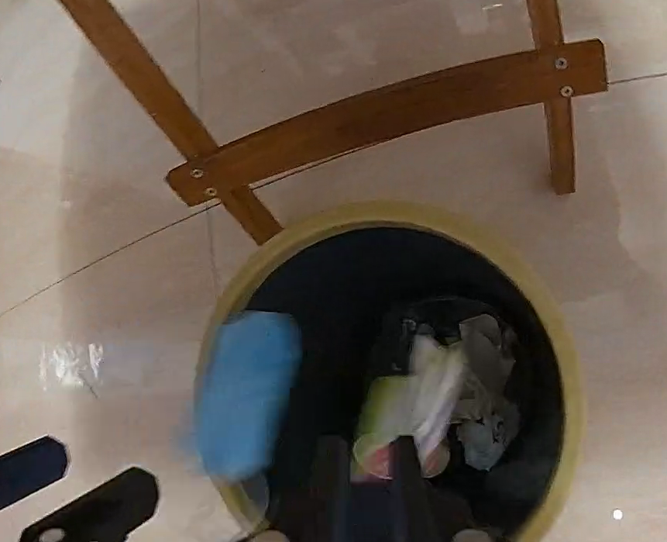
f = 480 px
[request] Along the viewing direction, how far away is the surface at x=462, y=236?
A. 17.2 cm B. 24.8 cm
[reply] B
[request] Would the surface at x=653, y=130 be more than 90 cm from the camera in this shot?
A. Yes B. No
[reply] B
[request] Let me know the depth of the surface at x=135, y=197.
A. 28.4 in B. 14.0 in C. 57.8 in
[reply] A
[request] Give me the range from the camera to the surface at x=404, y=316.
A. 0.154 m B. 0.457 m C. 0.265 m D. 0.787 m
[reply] B
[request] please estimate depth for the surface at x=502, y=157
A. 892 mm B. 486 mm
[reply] B
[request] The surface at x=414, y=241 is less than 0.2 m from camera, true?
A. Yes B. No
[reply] B
